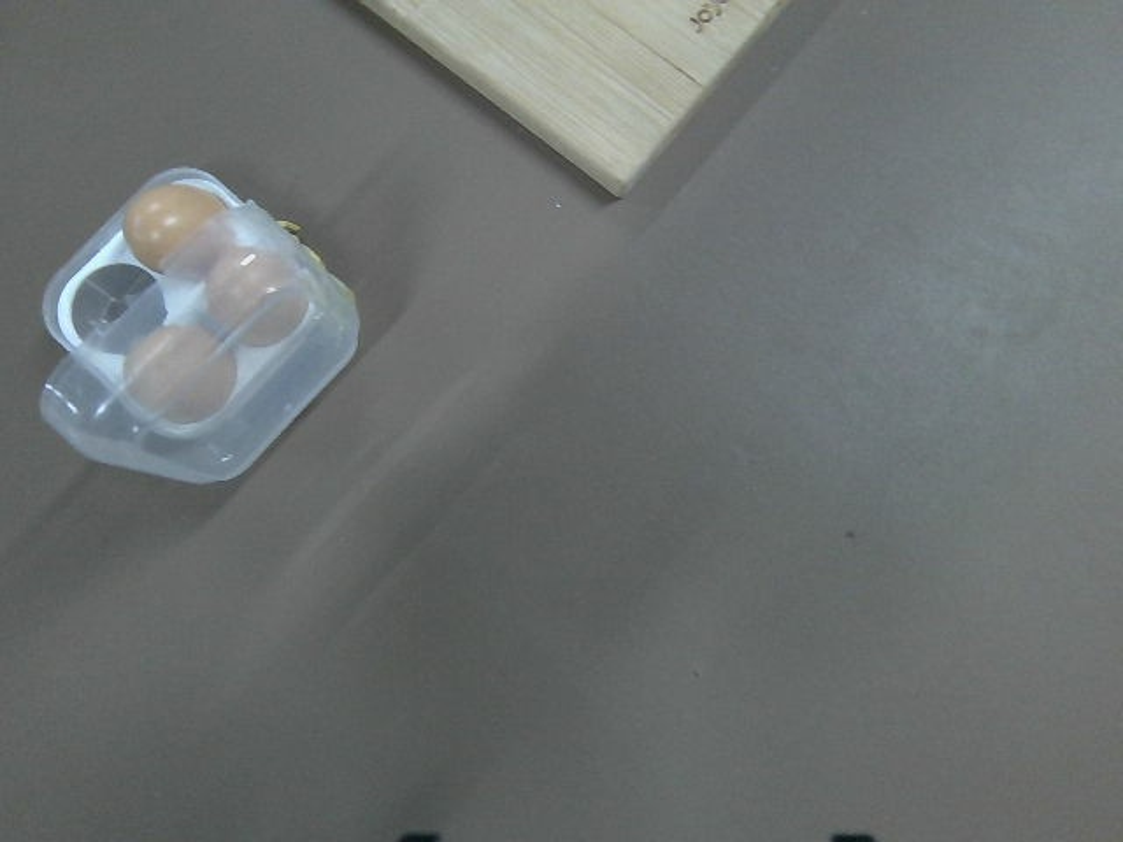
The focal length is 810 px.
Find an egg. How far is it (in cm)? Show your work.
Location: (181, 376)
Opposite edges: (144, 338), (216, 410)
Size in the image = √((216 − 144)² + (410 − 338)²) = 102 px
Real size ≈ 3.5 cm
Depth = focal length × real size ÷ size in the image = 810 × 3.5 ÷ 102 = 27.8 cm
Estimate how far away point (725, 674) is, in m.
0.369
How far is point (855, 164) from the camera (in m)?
0.402
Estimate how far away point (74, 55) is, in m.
0.424
